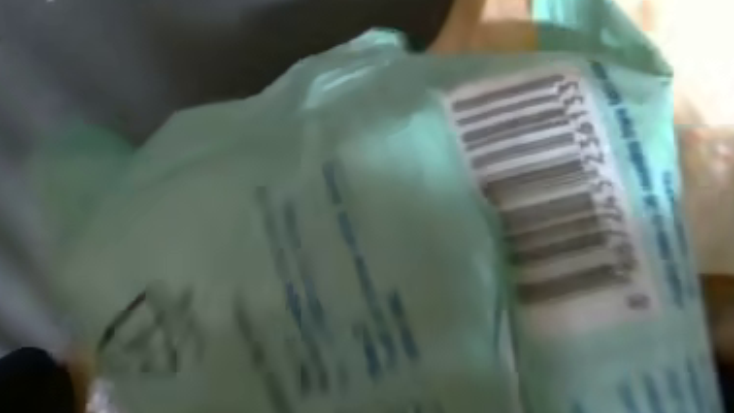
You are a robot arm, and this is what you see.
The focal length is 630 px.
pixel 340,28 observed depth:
10 cm
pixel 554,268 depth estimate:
7 cm
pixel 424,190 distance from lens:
7 cm
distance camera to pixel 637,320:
7 cm
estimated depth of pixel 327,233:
7 cm
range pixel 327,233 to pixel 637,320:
4 cm
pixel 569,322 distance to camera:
7 cm
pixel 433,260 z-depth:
7 cm
